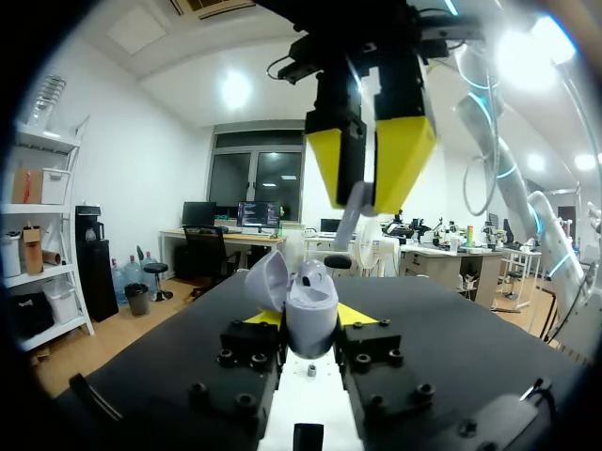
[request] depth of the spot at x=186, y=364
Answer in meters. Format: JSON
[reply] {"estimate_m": 0.169}
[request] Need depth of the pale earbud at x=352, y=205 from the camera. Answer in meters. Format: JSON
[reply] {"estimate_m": 0.077}
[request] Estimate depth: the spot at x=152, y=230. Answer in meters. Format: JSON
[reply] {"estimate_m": 1.969}
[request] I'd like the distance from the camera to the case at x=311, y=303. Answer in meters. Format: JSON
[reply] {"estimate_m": 0.079}
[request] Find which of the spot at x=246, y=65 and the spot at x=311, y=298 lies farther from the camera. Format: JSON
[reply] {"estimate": "spot at x=246, y=65"}
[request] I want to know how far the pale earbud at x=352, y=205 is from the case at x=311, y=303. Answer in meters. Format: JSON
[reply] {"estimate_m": 0.043}
